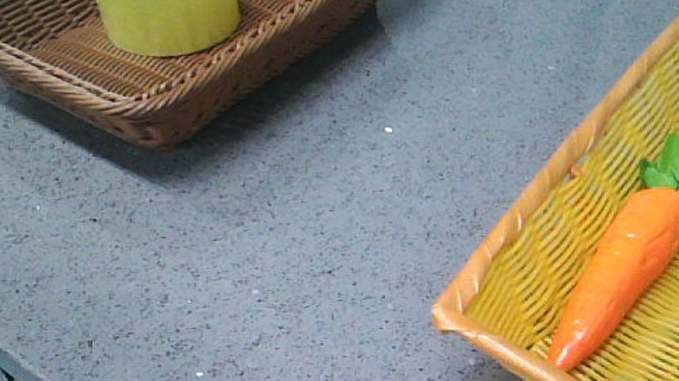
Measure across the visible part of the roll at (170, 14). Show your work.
Actual size ≈ 10.6 cm
Endpoints: (101, 14), (240, 14)
Size in the image = 240 − 101 = 139 px
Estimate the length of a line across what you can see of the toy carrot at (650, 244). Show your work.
Actual size ≈ 3.7 cm
Endpoints: (613, 221), (672, 258)
Size in the image = √((672 − 613)² + (258 − 221)²) = 70 px
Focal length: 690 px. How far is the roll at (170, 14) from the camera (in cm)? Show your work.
Depth = focal length × actual size ÷ size in the image = 690 × 10.6 ÷ 139 = 52.6 cm
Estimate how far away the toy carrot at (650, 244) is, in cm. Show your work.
Depth = focal length × actual size ÷ size in the image = 690 × 3.7 ÷ 70 = 36.5 cm
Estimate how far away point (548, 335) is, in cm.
36.7
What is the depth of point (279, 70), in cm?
54.1
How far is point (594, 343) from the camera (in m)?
0.353
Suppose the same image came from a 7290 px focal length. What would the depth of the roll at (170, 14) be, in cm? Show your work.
Depth = focal length × actual size ÷ size in the image = 7290 × 10.6 ÷ 139 = 555.9 cm
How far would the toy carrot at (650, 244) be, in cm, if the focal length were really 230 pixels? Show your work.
Depth = focal length × actual size ÷ size in the image = 230 × 3.7 ÷ 70 = 12.2 cm
